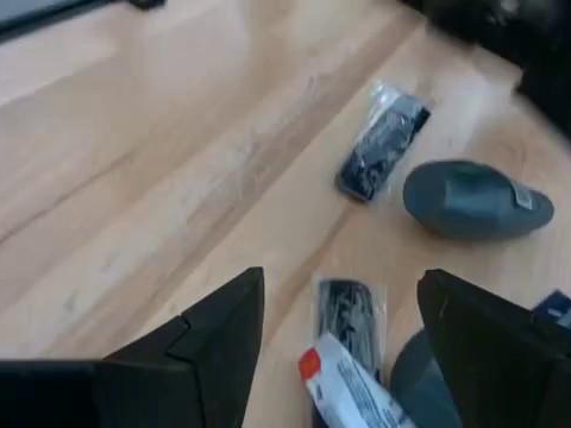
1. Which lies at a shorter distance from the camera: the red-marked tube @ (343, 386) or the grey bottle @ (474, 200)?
the red-marked tube
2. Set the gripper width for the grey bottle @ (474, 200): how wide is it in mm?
43 millimeters
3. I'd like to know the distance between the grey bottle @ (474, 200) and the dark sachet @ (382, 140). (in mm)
85 millimeters
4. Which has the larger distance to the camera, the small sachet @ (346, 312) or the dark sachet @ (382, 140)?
the dark sachet
